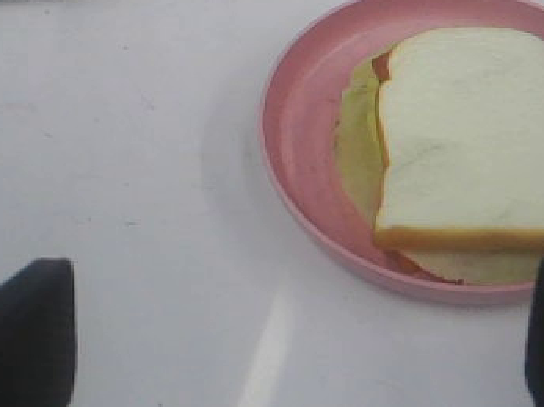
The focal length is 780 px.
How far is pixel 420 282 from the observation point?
14.22 inches

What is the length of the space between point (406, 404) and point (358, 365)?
0.03 meters

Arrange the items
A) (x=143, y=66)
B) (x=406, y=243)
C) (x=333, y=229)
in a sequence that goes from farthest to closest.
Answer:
(x=143, y=66)
(x=333, y=229)
(x=406, y=243)

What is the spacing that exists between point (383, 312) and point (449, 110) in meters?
0.10

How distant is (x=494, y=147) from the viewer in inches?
14.63

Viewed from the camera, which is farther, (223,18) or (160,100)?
(223,18)

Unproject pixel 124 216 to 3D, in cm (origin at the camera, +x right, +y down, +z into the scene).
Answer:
(-7.8, 0.7, 42.4)

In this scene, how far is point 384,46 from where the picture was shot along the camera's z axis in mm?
468

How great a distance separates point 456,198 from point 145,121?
19.4cm

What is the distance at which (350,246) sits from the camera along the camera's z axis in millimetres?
395

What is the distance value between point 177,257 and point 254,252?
3.9cm

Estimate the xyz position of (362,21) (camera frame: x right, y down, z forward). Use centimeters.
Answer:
(5.6, -11.2, 46.9)

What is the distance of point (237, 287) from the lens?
1.305ft

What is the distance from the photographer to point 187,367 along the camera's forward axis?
37.8 centimetres

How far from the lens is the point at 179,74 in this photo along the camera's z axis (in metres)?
0.48

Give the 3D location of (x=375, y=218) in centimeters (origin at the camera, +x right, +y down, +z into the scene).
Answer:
(4.8, 0.7, 36.3)

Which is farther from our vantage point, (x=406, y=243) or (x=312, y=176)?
(x=312, y=176)

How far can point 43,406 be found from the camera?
0.11 m

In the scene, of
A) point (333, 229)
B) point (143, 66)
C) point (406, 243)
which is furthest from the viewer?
point (143, 66)

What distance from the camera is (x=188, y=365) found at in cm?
37.8

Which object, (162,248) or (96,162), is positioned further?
(96,162)

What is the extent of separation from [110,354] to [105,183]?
0.10 meters

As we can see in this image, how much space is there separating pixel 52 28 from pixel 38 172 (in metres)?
0.12
